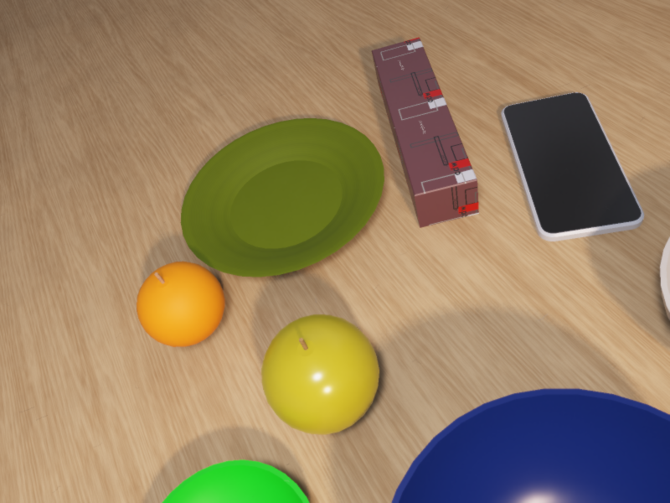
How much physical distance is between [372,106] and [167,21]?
363 mm

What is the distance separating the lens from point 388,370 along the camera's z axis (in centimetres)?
36.7

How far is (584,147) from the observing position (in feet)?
1.417

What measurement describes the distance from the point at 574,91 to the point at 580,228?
0.517 ft

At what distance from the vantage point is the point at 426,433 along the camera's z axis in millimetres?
337

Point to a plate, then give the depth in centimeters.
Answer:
(282, 197), 48.1 centimeters

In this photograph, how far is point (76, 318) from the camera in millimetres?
458

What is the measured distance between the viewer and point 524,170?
432 millimetres

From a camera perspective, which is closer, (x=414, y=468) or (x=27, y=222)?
(x=414, y=468)

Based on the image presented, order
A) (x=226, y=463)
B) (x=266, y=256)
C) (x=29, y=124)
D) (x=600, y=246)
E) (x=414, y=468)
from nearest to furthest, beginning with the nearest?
(x=414, y=468) → (x=226, y=463) → (x=600, y=246) → (x=266, y=256) → (x=29, y=124)

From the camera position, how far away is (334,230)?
1.435ft

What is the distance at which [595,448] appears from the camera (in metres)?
0.280

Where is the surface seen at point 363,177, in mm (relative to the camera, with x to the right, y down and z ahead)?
(24, -61, 460)

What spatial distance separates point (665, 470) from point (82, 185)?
1.759ft

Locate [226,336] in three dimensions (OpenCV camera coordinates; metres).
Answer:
(-0.080, 0.063, 0.413)

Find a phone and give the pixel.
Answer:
[569, 168]

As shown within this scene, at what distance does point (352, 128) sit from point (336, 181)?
5.1cm

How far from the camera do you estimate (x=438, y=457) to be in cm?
27.0

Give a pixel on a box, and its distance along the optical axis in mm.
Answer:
[425, 135], 437 mm

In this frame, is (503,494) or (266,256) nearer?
(503,494)
